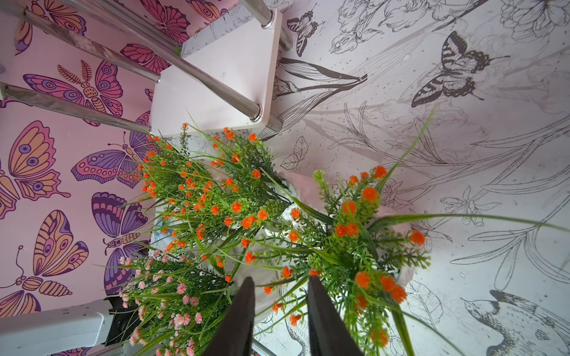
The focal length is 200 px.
Would the spot at pixel [185, 101] be farther from the viewpoint than the spot at pixel [106, 97]? Answer: No
Please tell me the depth of the spot at pixel [303, 12] as seen from the camera. No need to be exact. Answer: Approximately 396 millimeters
Measure the straight-line distance from the spot at pixel [116, 68] to the spot at pixel [188, 164]. No need to be exact. Answer: Approximately 612 millimeters
in the picture how much farther away the spot at pixel [116, 68] is than the spot at pixel [373, 278]
No need to be exact. Answer: Approximately 531 millimeters
